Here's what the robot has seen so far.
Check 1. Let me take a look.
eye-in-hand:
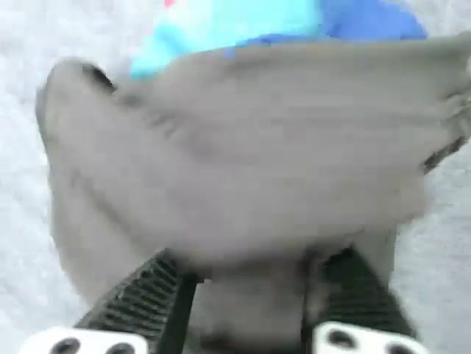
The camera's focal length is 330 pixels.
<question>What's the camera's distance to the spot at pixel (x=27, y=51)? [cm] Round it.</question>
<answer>roughly 21 centimeters</answer>
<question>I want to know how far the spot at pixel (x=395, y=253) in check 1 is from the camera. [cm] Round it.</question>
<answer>roughly 22 centimeters</answer>
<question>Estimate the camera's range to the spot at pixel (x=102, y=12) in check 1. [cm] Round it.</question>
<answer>roughly 21 centimeters</answer>
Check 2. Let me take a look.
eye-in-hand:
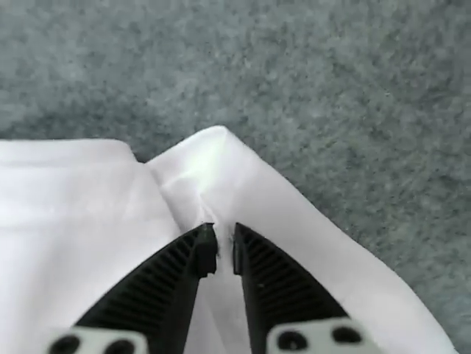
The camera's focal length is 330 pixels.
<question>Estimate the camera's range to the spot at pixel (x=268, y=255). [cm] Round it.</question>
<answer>roughly 11 centimeters</answer>
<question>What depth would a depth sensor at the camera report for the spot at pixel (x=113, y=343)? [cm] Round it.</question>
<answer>roughly 7 centimeters</answer>
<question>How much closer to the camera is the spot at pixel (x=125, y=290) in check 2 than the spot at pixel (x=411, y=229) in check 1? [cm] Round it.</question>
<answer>13 centimeters</answer>
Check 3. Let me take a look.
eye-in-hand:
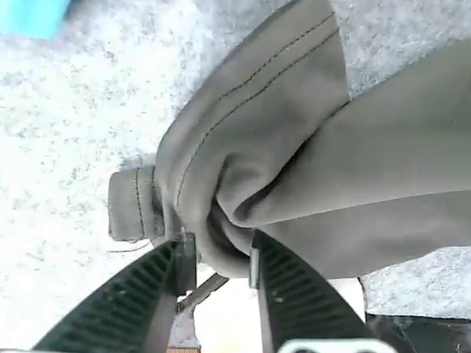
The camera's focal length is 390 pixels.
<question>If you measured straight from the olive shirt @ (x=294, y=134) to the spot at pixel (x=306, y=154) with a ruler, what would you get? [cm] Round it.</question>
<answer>roughly 1 centimeter</answer>
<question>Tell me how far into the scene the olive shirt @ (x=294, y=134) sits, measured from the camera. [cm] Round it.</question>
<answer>roughly 17 centimeters</answer>
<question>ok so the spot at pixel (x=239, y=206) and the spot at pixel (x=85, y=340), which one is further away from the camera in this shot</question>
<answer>the spot at pixel (x=239, y=206)</answer>
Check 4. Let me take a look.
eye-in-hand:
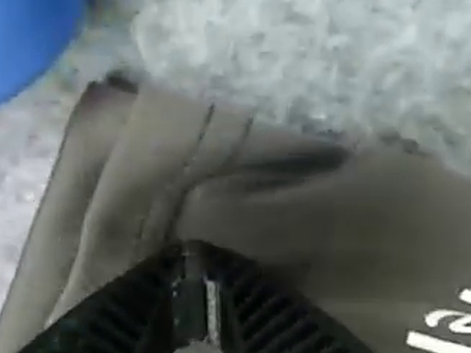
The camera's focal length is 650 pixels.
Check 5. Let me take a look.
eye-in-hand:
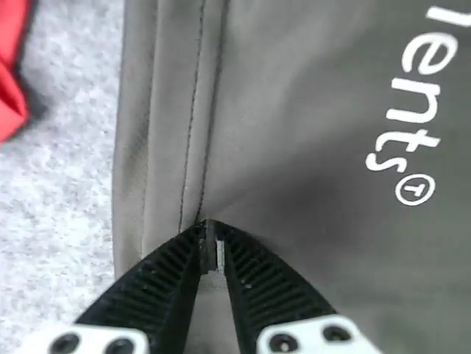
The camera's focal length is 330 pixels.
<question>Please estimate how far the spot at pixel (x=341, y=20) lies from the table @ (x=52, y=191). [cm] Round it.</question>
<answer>roughly 10 centimeters</answer>
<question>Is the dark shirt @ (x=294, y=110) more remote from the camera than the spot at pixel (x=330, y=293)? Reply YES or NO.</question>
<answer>NO</answer>
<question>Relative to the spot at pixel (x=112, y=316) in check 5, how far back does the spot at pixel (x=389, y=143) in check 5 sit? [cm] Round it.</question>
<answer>roughly 3 centimeters</answer>
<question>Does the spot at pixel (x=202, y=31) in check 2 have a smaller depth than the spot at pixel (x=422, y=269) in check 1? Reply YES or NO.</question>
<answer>YES</answer>
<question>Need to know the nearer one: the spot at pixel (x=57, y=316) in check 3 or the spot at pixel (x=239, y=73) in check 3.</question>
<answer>the spot at pixel (x=239, y=73) in check 3</answer>
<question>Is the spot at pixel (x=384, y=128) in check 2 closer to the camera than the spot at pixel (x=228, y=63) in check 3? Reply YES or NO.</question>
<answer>YES</answer>
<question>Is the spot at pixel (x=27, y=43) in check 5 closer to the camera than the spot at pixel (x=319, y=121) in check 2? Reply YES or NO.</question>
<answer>YES</answer>
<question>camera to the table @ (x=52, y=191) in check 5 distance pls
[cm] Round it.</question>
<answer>roughly 11 centimeters</answer>
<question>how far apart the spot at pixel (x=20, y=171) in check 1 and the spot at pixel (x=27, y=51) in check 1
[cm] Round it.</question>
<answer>roughly 8 centimeters</answer>
